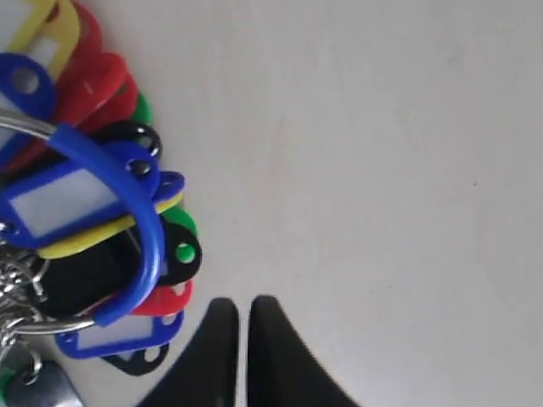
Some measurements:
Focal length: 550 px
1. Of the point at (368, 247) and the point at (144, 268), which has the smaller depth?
the point at (144, 268)
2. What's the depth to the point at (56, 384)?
19.1 centimeters
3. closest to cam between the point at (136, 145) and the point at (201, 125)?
the point at (136, 145)
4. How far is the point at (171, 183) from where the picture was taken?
16.6 centimeters
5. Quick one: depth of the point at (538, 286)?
28.3 centimeters
